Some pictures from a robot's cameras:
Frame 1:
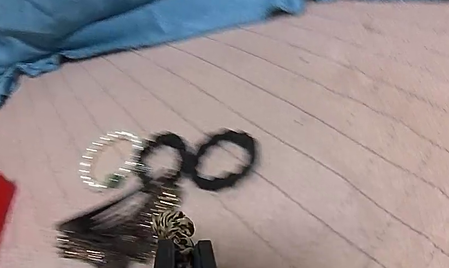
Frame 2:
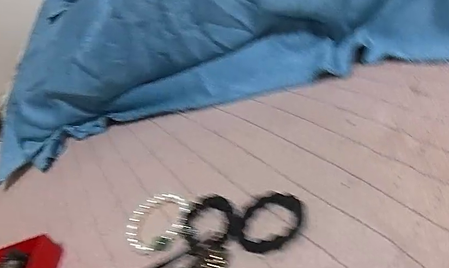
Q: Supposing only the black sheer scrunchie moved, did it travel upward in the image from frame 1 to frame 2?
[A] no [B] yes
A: A
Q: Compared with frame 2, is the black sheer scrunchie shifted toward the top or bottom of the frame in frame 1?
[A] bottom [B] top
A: B
